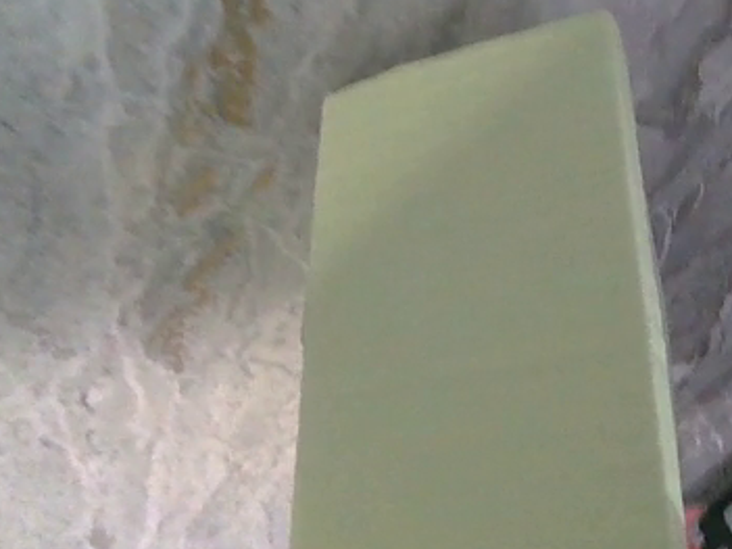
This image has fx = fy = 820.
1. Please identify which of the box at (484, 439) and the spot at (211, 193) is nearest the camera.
the box at (484, 439)
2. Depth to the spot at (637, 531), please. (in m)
approx. 0.07 m
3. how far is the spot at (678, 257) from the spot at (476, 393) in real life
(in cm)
approx. 12 cm
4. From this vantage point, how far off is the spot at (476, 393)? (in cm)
approx. 8 cm
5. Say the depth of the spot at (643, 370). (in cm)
approx. 8 cm
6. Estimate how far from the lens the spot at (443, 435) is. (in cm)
approx. 8 cm
